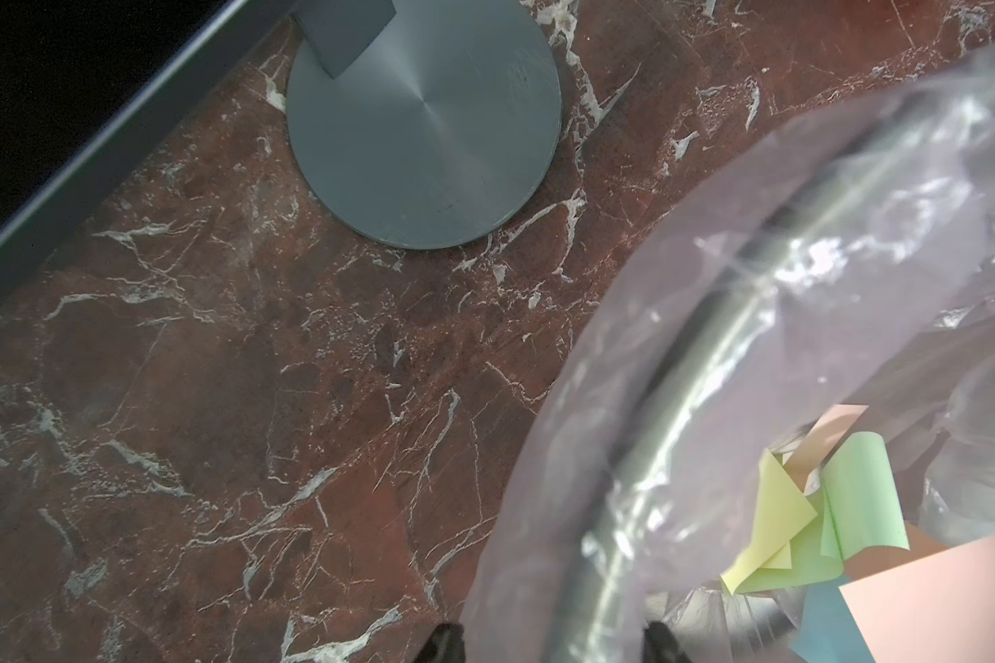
Can you estimate how wide the green note at column 857, row 480 actually is? No need to be exact. Answer: Probably around 0.03 meters.
Tell me which of the green note at column 857, row 480 and the pink sticky note at column 983, row 637 is more distant from the lens. Answer: Probably the green note.
